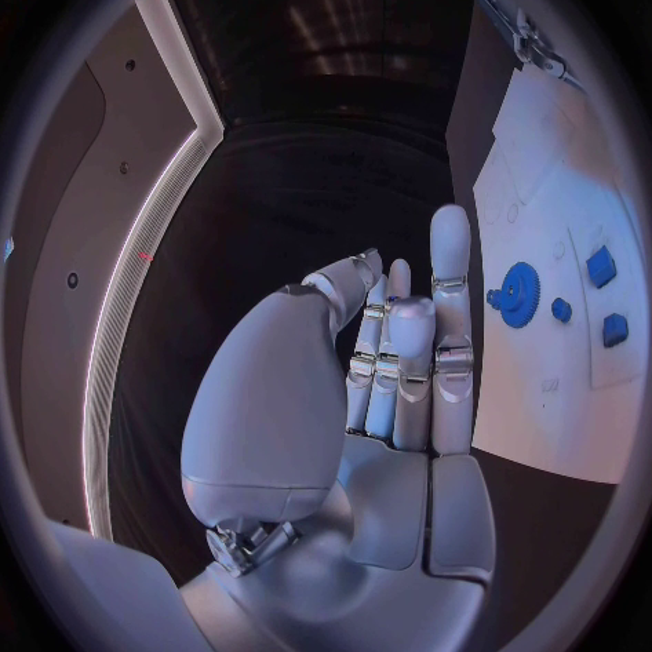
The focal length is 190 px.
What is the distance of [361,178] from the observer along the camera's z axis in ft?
2.442

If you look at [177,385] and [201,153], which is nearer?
[177,385]

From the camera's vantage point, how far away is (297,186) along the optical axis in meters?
0.780

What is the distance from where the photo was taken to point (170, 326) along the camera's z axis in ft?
2.437

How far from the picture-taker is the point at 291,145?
844 millimetres

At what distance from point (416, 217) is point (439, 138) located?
0.593m

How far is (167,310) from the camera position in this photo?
2.496 ft

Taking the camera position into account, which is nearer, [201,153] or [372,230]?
[372,230]

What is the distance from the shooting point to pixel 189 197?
900 millimetres

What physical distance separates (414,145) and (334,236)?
664mm

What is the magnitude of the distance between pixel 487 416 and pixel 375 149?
3.302 feet

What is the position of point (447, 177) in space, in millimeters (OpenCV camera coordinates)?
(606, -597, 705)

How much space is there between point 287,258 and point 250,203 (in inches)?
14.01

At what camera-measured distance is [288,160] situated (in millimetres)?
822

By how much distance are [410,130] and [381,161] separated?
0.344 m

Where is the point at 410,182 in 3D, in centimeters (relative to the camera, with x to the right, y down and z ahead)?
(38.5, -52.8, 71.3)

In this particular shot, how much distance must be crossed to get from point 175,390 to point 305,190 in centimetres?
95.0

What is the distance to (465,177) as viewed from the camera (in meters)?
0.329

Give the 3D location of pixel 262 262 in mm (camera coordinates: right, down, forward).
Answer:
(-262, -209, 731)

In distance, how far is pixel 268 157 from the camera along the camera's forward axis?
2.789 feet
